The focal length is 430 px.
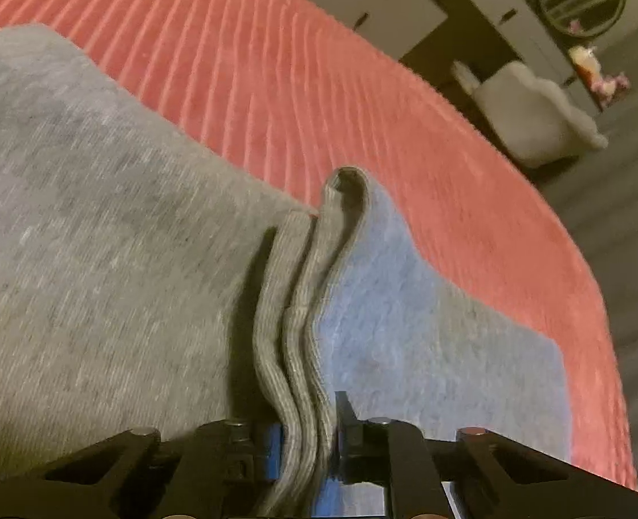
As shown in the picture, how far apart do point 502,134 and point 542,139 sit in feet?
0.46

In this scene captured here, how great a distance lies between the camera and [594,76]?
1.49 metres

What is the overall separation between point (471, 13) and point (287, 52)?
1.24 meters

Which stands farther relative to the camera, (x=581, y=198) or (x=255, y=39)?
(x=581, y=198)

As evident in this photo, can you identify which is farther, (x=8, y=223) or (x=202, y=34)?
(x=202, y=34)

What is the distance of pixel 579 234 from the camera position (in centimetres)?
138.0

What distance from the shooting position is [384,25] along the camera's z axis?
122.2cm

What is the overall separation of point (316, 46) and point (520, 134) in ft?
3.79

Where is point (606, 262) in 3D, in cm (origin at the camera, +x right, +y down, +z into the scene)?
(99.9, -1.4, 124.9)

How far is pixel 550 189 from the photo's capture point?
61.28 inches

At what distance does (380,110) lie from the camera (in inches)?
14.14

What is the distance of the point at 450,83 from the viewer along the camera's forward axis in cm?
141.0

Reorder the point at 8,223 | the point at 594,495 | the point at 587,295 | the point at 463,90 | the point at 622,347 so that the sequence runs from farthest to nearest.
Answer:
the point at 463,90 > the point at 622,347 > the point at 587,295 > the point at 8,223 > the point at 594,495

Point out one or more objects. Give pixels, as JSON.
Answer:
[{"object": "grey pants", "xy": [297, 333]}, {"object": "red ribbed bedspread", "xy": [246, 65]}]

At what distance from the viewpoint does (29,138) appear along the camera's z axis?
0.391ft

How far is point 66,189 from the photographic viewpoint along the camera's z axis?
0.12 metres

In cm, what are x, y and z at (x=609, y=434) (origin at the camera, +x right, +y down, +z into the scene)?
(38.3, 21.5, 43.0)

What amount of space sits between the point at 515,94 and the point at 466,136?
0.89 m
